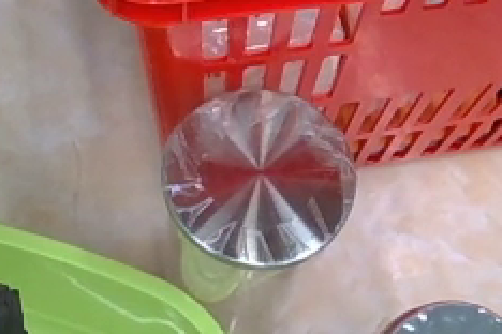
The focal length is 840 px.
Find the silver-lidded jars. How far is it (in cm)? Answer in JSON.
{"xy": [258, 178], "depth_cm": 29.4}
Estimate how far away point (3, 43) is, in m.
0.477
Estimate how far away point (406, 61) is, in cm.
32.8
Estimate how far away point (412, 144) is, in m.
0.436
